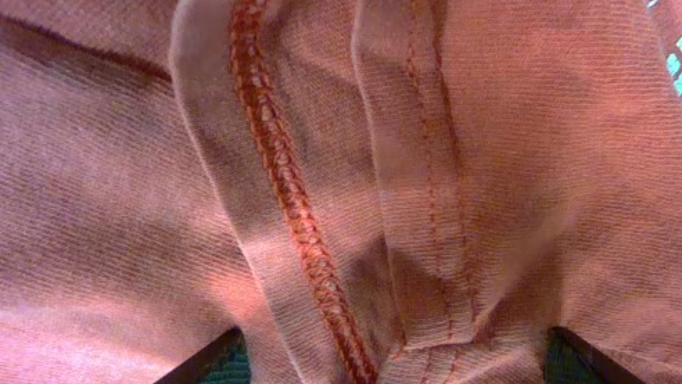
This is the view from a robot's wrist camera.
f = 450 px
what sideways move puts the gripper in line with the shirt @ [94, 221]? -> From here, 5.4 cm to the left.
Tell me the distance from the viewpoint to the shirt @ [94, 221]. -> About 8.0 cm from the camera.
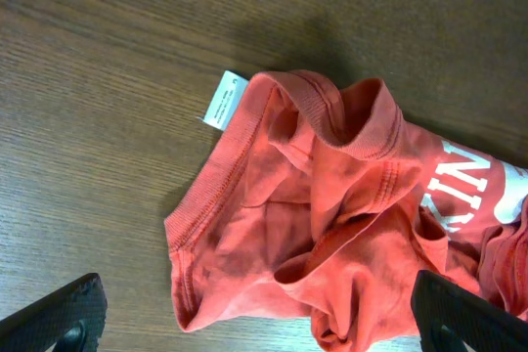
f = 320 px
what sideways move puts the gripper in line with the small white neck tag? -> From here, 2.3 cm to the left.
Tell me the distance from the viewpoint to the ribbed collar. -> About 16.3 cm from the camera.
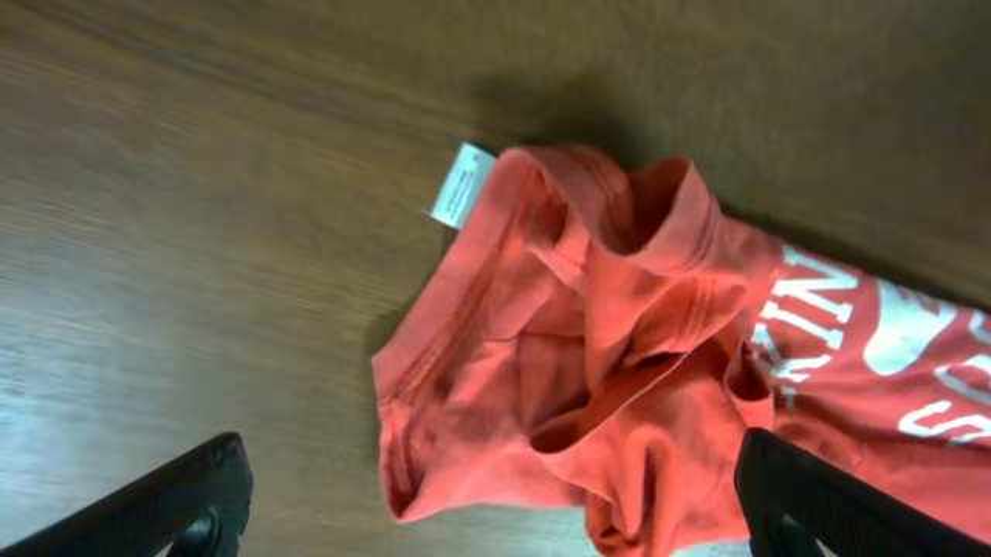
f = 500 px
what sideways move puts the gripper in line with the crumpled collar @ [621, 356]? -> From here, 5.2 cm to the right.
Tell me the distance from the viewpoint to the crumpled collar @ [621, 356]. -> About 20.8 cm from the camera.
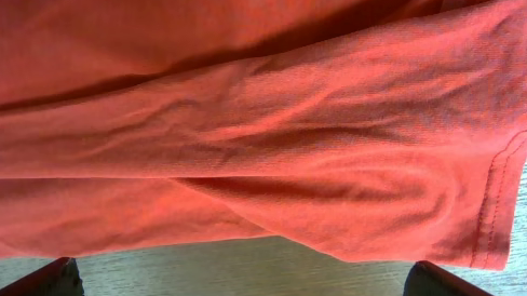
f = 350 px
what sideways move puts the gripper in line with the sleeve @ [388, 172]? -> From here, 7.9 cm to the right.
Tell me the distance from the viewpoint to the sleeve @ [388, 172]. -> About 19.1 cm from the camera.
